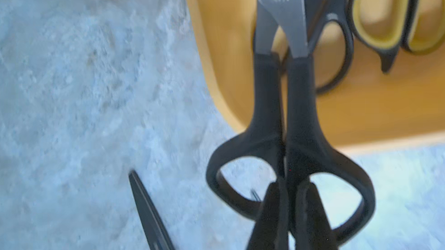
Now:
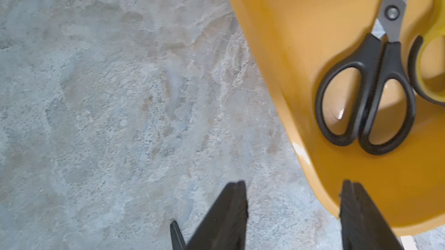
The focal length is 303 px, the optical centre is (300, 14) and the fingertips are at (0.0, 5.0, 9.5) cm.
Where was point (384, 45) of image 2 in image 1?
out of view
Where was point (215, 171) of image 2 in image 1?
[170, 119]
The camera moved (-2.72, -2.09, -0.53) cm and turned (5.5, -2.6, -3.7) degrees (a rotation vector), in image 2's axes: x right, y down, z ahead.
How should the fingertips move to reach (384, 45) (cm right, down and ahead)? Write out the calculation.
Match in image 1: out of view, so can't triangulate
Depth: about 20.6 cm
Right of the camera = (x - centre x) * depth / focal length = (384 - 300) * 20.6 / 303 = 5.7 cm
Down from the camera = (y - centre y) * depth / focal length = (45 - 14) * 20.6 / 303 = 2.1 cm
Offset = (right, down, depth) - fingertips = (5.7, 2.1, 20.6) - (0.0, 5.0, 9.5) = (5.7, -2.9, 11.1) cm
Would the fingertips close on that exact spot? no
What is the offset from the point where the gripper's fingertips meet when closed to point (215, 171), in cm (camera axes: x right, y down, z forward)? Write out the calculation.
Match in image 1: (170, 119)
Lens distortion: small
With the camera's turn undone = (170, 119) rotated by (-5.5, 2.6, 3.7) degrees = (174, 142)
Parallax in x = 174 - 215 = -41 px
Pixels from centre = 174 - 300 = -126 px
Depth = (focal length * move right - pixels from centre * move ahead) / parallax = (303 * (-2.72) - (-126) * (-0.53)) / (-41) = (-824.16 - 66.78) / (-41) = -890.94 / (-41) = 21.7 cm
Right of the camera: about -6.0 cm
Down from the camera: about 10.5 cm
Offset = (right, down, depth) - fingertips = (-6.0, 10.5, 21.7) - (0.0, 5.0, 9.5) = (-6.0, 5.5, 12.2) cm
Would the fingertips close on that exact spot? no
